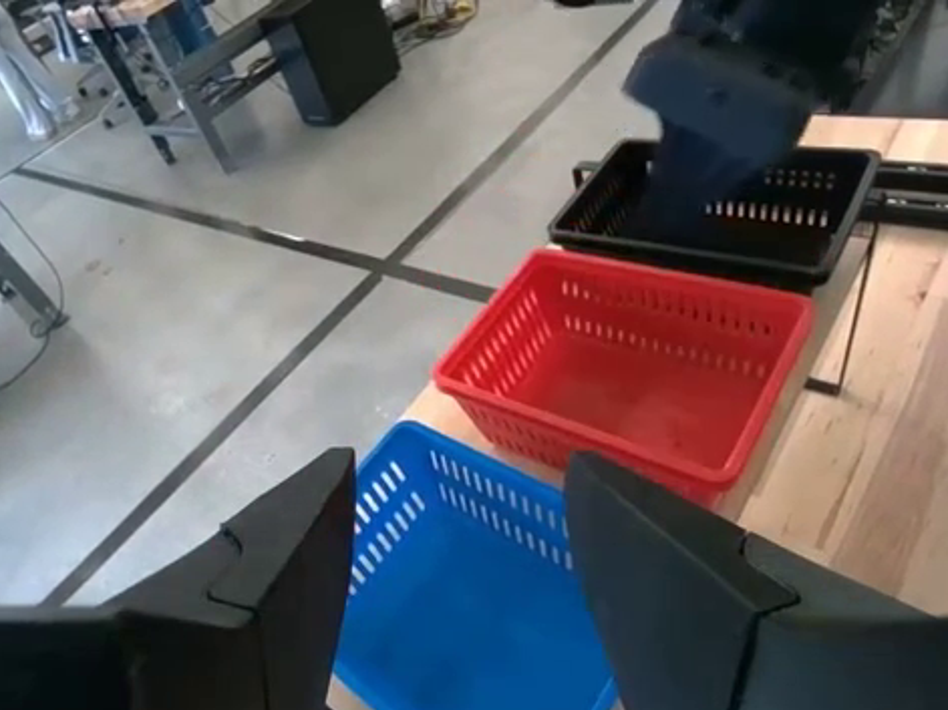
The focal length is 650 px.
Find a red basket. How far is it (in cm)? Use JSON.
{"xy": [620, 359], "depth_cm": 39.1}
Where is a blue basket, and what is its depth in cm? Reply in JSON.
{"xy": [469, 646], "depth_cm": 30.3}
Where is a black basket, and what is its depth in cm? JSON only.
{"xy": [773, 234], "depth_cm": 41.7}
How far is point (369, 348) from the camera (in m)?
2.08
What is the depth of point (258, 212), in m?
3.05
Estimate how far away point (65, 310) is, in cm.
291.9
